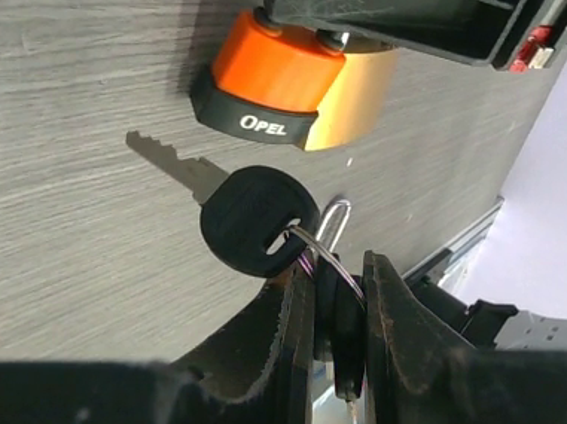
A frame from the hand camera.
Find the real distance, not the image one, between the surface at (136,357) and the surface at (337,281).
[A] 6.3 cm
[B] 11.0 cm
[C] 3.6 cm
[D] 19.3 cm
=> D
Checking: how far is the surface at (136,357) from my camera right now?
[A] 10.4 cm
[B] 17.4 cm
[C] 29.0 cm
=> C
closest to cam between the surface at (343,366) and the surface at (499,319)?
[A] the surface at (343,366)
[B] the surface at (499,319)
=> A
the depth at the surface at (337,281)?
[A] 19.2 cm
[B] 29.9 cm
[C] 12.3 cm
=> C
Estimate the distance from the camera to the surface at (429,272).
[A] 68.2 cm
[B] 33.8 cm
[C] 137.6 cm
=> A
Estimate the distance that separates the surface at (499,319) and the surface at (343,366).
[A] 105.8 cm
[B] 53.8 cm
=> B
